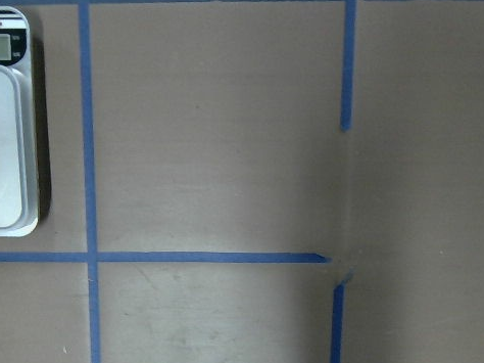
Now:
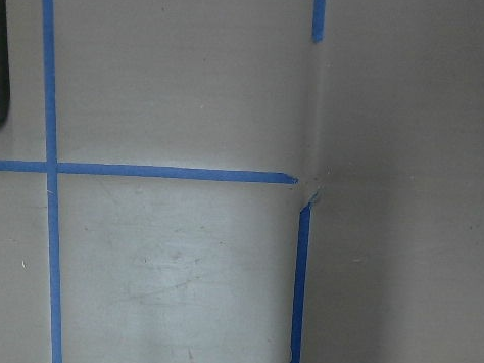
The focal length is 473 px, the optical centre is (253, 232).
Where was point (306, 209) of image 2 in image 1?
[340, 286]
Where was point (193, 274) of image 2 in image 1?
[231, 353]
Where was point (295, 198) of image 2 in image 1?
[329, 277]
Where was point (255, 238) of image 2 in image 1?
[291, 316]
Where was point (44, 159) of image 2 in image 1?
[85, 249]
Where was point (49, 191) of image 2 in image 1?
[90, 279]
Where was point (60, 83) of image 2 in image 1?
[99, 178]
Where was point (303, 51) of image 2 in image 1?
[330, 140]
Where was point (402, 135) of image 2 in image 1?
[428, 214]
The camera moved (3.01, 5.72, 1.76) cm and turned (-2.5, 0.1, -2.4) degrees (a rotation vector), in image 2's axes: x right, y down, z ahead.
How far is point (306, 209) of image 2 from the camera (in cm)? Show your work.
In image 1: (340, 286)
Lens distortion: small
Corrected for the turn = (340, 286) rotated by (2.5, -0.1, 2.4) degrees = (337, 269)
Parallax in y = 269 - 209 = 60 px
Pixels from centre = 269 - 232 = 37 px
Depth = (focal length * move down - pixels from centre * move ahead) / parallax = (473 * 5.72 - 37 * 1.76) / 60 = (2705.56 - 65.12) / 60 = 2640.44 / 60 = 44.0 cm
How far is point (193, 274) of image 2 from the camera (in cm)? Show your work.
In image 1: (231, 353)
Lens distortion: small
Corrected for the turn = (231, 353) rotated by (2.5, -0.1, 2.4) degrees = (226, 330)
Parallax in y = 330 - 274 = 56 px
Pixels from centre = 330 - 232 = 98 px
Depth = (focal length * move down - pixels from centre * move ahead) / parallax = (473 * 5.72 - 98 * 1.76) / 56 = (2705.56 - 172.48) / 56 = 2533.08 / 56 = 45.2 cm
